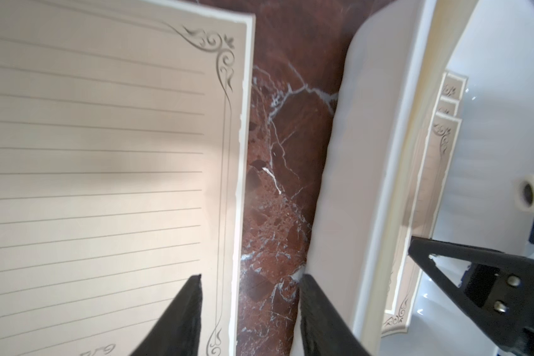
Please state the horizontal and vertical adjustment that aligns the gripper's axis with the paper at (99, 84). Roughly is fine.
You'd move 0.08 m left and 0.07 m up.
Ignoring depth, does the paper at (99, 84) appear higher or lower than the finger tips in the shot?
In the shot, the paper at (99, 84) appears higher than the finger tips.
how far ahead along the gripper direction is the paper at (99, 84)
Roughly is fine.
About 0.06 m, forward only.
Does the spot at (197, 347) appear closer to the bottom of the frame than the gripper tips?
Yes.
